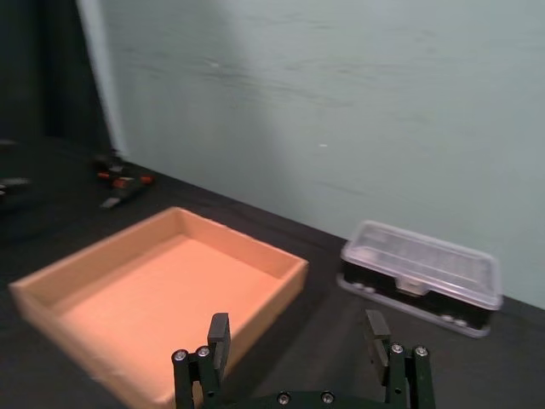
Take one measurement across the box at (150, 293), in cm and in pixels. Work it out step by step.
Physical size ~ 20.8 cm
Opposite edges: (85, 368), (213, 222)
Size in the image = sqrt((213 - 85)**2 + (368 - 222)**2) = 194 px
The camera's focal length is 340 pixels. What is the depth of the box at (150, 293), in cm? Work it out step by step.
Distance from the camera = focal length * physical size / size in the image = 340 * 20.8 / 194 = 36.5 cm
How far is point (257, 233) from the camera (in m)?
0.49
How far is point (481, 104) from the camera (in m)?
0.56
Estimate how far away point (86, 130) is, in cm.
102.7
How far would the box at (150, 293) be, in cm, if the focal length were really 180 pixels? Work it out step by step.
Distance from the camera = focal length * physical size / size in the image = 180 * 20.8 / 194 = 19.3 cm
